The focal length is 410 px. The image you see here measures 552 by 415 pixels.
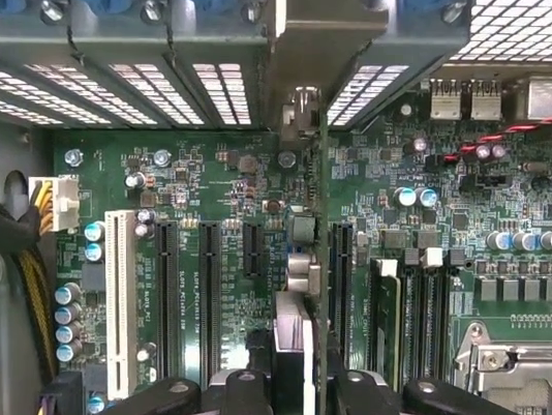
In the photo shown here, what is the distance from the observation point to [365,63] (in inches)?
3.84

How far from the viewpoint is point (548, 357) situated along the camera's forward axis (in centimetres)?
19.5

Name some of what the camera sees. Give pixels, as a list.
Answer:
- gpu [297,275]

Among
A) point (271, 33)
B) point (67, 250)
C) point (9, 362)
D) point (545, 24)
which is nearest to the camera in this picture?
point (271, 33)

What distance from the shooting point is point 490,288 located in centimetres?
18.9

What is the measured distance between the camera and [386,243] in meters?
0.19

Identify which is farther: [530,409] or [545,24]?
[530,409]

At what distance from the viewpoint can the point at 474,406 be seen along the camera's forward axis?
0.306 ft

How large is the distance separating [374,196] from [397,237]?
0.02 metres

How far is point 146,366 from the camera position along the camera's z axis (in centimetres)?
19.1

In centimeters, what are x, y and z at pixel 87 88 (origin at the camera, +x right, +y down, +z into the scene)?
(-5.6, -3.5, 11.9)

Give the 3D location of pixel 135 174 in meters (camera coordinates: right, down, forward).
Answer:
(-0.065, -0.015, 0.186)

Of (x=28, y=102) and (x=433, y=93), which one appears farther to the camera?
(x=433, y=93)

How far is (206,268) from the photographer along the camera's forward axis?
7.50 inches

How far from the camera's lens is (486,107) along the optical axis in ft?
0.58

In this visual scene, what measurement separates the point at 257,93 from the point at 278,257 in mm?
88

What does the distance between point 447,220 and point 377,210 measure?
34mm

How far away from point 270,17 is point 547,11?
87mm
